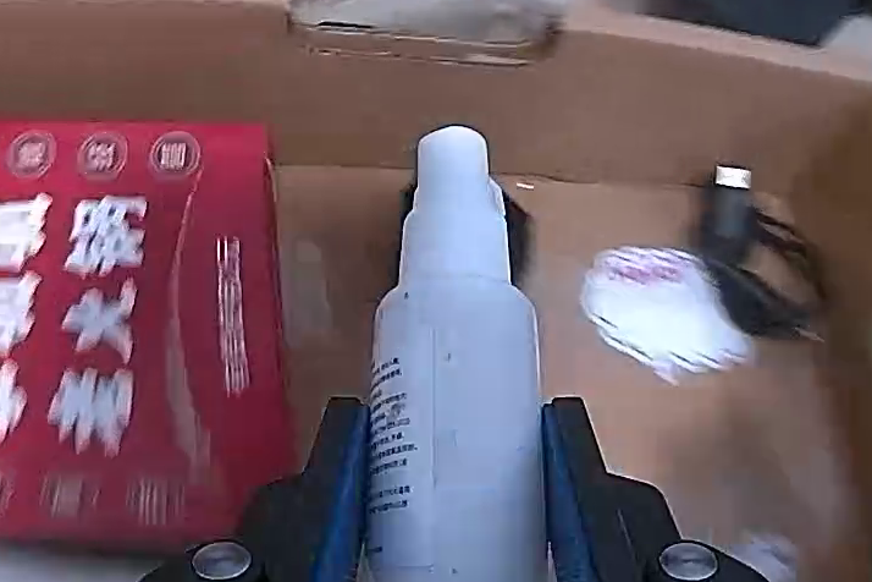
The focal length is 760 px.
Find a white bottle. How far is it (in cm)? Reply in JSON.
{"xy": [454, 544], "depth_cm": 9.7}
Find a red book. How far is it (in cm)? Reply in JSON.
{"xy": [61, 339], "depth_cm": 14.5}
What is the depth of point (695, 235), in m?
0.237
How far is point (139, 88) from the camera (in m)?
0.172
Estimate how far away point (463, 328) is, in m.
0.116
